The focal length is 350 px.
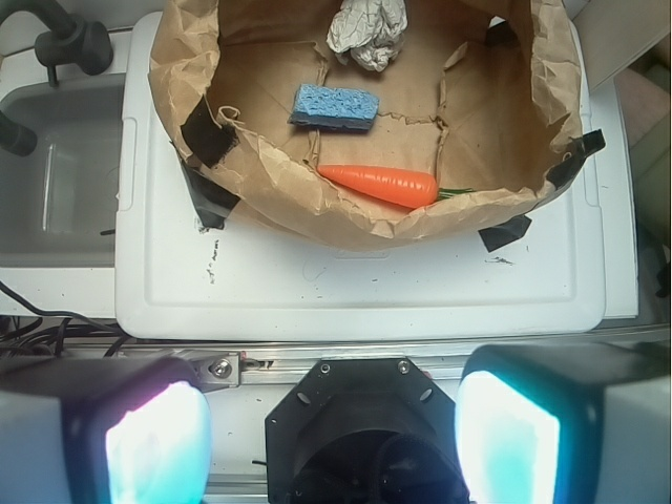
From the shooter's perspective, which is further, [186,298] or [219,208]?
[186,298]

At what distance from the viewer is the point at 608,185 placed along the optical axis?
0.286m

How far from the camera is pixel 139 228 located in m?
0.287

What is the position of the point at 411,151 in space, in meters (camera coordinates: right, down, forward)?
(0.078, -0.090, 0.292)

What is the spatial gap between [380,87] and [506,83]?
0.106 metres

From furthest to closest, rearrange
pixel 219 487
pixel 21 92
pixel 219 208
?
pixel 21 92 → pixel 219 487 → pixel 219 208

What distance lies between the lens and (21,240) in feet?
1.168

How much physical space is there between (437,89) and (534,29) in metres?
0.109

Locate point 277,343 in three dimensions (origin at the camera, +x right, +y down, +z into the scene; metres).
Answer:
(-0.034, 0.070, 0.281)

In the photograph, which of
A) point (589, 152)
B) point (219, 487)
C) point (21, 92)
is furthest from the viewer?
point (21, 92)

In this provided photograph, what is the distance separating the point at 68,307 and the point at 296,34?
0.320 metres

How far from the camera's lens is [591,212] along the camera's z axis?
0.284 metres

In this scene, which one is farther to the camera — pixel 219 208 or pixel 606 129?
pixel 606 129

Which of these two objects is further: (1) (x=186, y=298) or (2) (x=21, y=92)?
(2) (x=21, y=92)

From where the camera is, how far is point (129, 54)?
1.004ft

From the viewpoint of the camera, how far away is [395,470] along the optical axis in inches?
7.77

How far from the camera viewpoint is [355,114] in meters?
0.270

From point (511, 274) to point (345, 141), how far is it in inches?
6.99

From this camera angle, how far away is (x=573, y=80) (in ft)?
0.602

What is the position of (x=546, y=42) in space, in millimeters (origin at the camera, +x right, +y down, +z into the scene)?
(130, -123, 184)

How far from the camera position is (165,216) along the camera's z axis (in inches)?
11.42

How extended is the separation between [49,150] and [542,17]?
1.583 ft
